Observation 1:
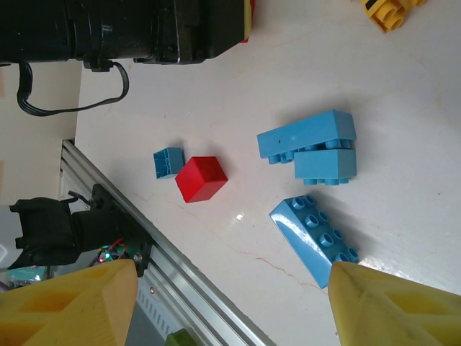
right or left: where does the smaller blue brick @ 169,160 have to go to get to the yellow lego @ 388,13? Right
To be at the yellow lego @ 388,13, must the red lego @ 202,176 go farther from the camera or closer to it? Closer
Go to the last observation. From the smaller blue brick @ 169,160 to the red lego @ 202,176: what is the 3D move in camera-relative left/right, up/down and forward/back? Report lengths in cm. 4.3 centimeters to the right / 1.8 centimeters down / 5.0 centimeters back
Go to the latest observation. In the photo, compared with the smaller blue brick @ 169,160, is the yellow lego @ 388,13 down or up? Up
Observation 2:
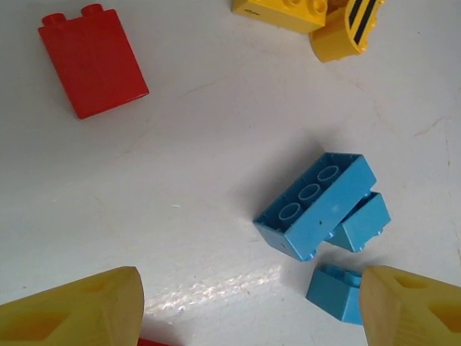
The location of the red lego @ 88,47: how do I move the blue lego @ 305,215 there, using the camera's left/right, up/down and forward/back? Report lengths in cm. 9.4 centimeters to the left / 7.4 centimeters up / 3.1 centimeters back
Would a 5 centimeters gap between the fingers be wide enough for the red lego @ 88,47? Yes
